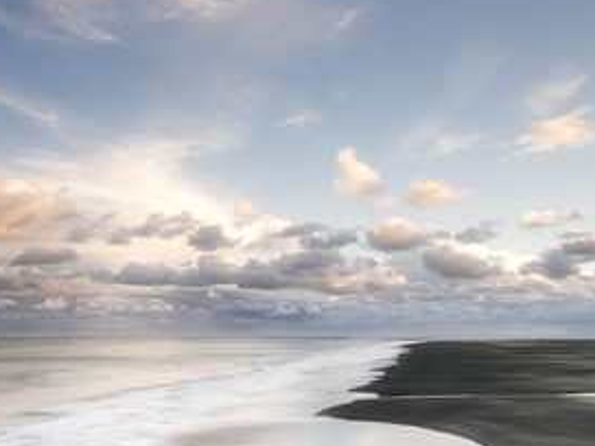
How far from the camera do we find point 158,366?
155 feet

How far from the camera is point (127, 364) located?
5014cm

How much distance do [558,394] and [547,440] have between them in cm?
870

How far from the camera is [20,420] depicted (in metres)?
17.7

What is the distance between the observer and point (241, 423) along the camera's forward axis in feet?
52.8

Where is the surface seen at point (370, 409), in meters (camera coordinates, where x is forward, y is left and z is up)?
(17.21, -1.76, -4.70)

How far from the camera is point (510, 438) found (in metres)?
11.9

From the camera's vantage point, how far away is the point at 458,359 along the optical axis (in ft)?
151

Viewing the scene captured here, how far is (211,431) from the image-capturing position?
14.8 meters

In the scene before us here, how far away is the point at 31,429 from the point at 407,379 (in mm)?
16497

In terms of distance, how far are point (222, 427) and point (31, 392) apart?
1428 cm

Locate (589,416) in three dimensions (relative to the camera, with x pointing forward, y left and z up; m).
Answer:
(14.34, -5.85, -3.95)

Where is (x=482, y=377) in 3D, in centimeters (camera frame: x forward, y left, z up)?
(2858, -743, -636)

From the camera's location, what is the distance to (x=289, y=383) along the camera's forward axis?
29101 mm

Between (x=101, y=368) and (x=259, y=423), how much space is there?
101 feet

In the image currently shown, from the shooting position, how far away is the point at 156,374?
3723cm
